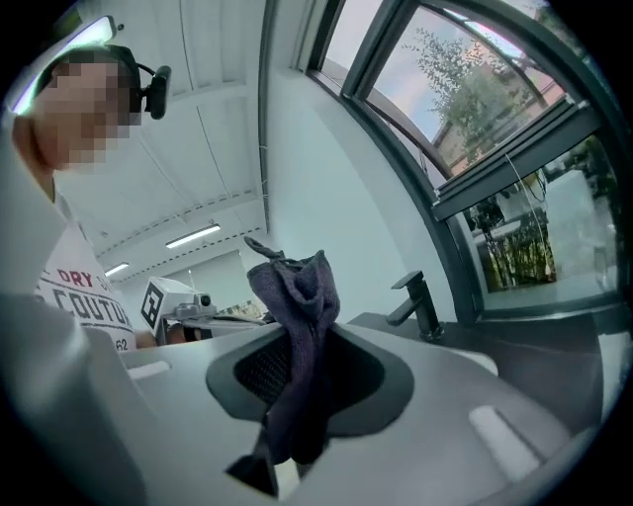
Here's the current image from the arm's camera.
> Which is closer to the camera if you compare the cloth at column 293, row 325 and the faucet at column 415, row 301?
The cloth.
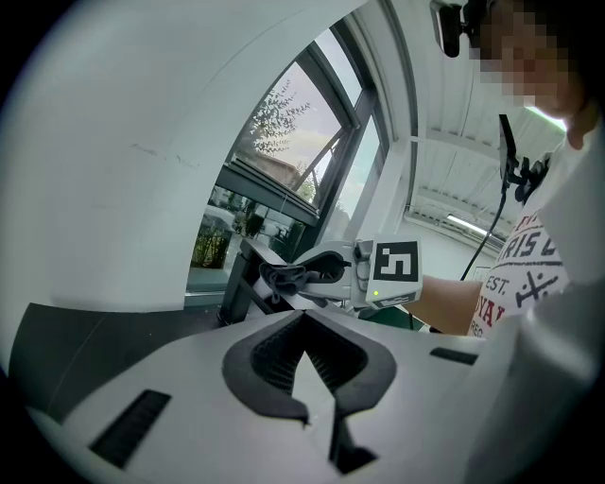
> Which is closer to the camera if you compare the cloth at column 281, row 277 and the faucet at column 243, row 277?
The cloth.
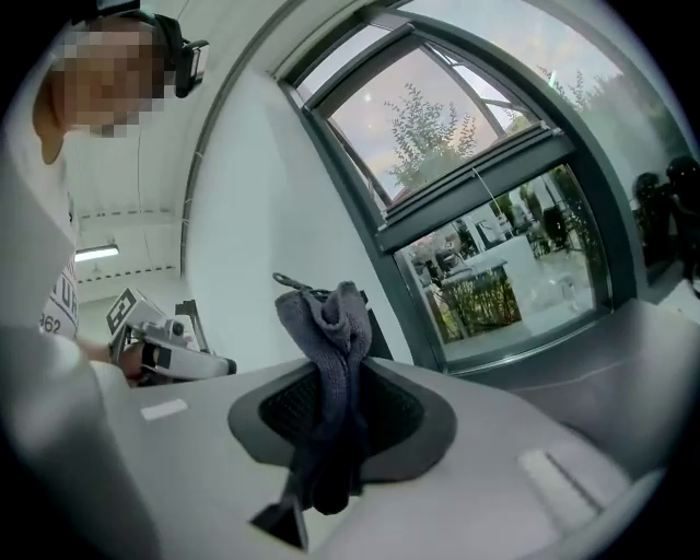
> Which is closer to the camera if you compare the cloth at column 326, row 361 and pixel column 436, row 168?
The cloth at column 326, row 361.
